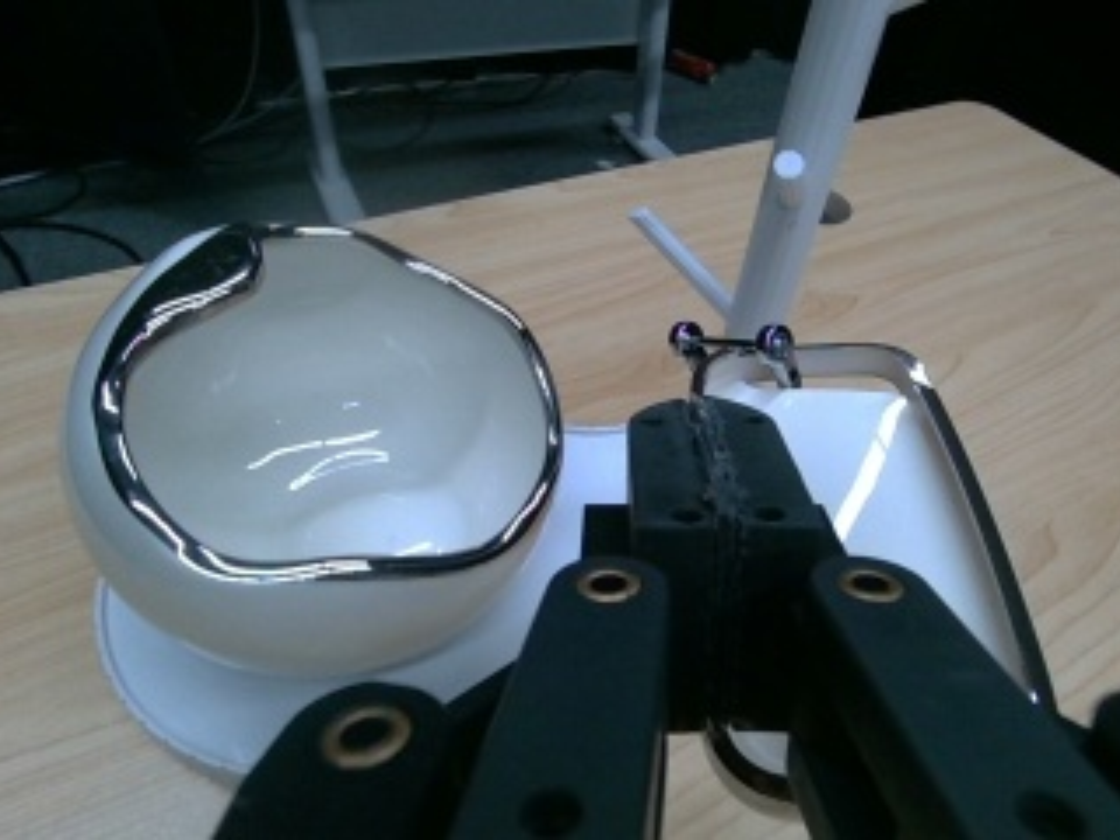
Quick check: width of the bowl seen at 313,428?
about 11.8 centimetres
